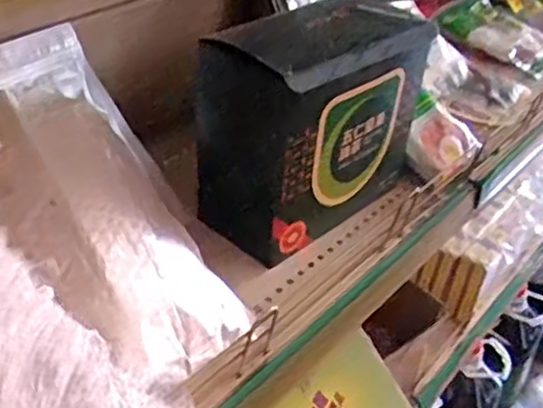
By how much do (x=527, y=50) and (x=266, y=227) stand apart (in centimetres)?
59.6

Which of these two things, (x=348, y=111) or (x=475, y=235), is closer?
(x=348, y=111)

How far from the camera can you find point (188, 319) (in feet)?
1.613

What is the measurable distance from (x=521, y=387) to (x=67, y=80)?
1.289 meters

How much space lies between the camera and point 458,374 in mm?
1262

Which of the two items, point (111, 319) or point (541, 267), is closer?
point (111, 319)

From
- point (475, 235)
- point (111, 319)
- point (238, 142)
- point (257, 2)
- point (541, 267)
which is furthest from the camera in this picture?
point (541, 267)

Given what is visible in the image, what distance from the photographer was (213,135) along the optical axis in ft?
1.927

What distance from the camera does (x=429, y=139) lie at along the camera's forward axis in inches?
28.76

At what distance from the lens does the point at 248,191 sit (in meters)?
0.589

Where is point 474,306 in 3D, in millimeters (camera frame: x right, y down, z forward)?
(326, 164, 1088)

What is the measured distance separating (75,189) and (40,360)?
0.322 m

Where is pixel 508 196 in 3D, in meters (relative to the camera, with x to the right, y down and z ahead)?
(0.408, -0.013, 1.159)

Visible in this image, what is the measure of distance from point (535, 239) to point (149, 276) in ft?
3.041

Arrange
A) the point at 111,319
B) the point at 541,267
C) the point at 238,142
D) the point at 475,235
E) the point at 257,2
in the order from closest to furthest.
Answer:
the point at 111,319 → the point at 238,142 → the point at 257,2 → the point at 475,235 → the point at 541,267

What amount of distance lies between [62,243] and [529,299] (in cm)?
115.0

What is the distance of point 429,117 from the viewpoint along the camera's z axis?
29.78 inches

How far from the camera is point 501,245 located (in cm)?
106.9

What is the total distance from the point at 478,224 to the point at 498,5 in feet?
1.184

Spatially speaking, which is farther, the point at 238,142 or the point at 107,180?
the point at 238,142

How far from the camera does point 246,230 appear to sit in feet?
2.007

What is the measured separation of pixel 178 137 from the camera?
2.484 feet

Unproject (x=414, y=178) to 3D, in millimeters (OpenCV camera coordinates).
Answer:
(152, -27, 720)
